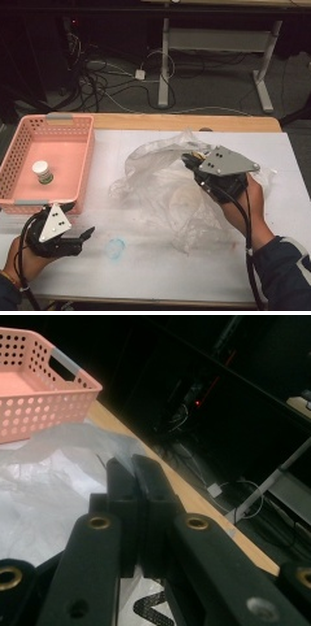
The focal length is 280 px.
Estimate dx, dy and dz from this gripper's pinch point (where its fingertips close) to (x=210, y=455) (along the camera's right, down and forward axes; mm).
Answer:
(381, -110, 1935)

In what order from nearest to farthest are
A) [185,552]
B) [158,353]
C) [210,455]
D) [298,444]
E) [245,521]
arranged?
[185,552]
[158,353]
[298,444]
[245,521]
[210,455]

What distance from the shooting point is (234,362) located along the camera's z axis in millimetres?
1914

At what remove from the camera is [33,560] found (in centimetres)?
25.7

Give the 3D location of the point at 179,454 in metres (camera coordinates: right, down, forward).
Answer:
(0.159, -0.114, 2.038)

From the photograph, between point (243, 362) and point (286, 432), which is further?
point (243, 362)

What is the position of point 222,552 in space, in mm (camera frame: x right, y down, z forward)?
(14, 18, 64)

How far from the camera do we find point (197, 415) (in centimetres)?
209.3

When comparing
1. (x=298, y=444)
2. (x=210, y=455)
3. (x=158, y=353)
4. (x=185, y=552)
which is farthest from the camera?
(x=210, y=455)

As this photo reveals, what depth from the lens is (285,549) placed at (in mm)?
1757

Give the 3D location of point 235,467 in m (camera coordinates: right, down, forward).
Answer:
(0.483, -0.020, 1.855)

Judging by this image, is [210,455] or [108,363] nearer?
[108,363]

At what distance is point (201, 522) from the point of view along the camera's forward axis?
0.07 m

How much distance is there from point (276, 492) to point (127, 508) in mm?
1689

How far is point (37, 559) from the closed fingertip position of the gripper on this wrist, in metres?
0.20

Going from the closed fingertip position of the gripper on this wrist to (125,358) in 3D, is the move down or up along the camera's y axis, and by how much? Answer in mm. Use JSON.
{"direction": "up", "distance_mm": 560}

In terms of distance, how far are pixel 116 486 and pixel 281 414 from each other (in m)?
1.03

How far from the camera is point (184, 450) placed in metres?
2.12

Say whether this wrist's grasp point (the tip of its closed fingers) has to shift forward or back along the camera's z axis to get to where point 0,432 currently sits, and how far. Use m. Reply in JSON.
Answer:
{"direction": "forward", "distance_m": 0.228}

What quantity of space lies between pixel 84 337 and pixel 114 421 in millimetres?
992

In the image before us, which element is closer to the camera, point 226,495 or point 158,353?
point 158,353

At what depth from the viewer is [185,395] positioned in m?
1.91

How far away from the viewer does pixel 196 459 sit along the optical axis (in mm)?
2081

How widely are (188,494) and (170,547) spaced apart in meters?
0.44

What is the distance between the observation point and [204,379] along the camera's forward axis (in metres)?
1.96

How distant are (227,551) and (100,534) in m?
0.03

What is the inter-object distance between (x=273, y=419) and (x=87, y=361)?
1.05 m
